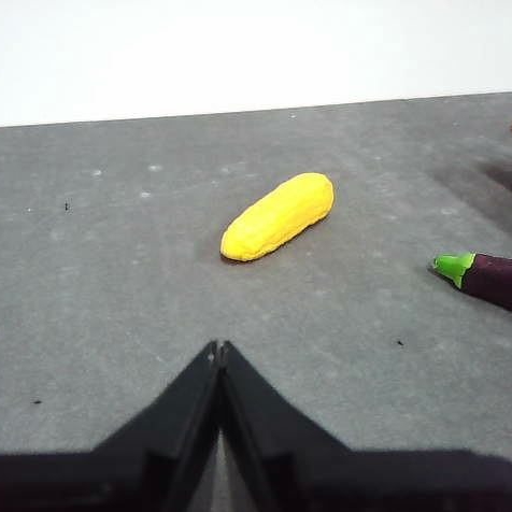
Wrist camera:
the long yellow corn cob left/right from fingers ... right 4.7 cm
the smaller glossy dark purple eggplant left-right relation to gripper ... right
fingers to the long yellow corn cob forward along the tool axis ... 25.6 cm
